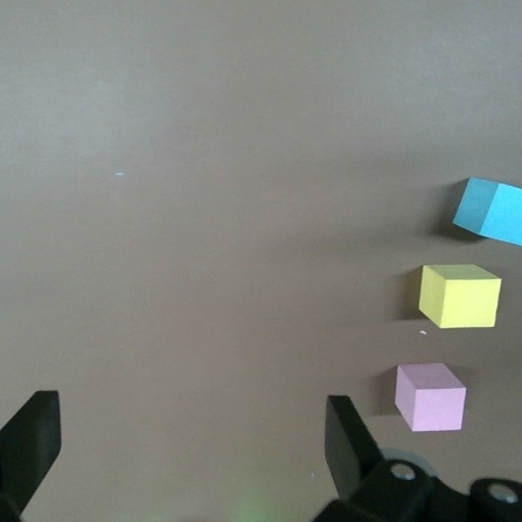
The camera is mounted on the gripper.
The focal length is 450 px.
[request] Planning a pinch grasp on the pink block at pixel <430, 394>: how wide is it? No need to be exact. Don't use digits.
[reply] eight centimetres
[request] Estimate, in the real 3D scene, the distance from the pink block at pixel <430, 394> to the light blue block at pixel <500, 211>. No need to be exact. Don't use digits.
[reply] twenty-three centimetres
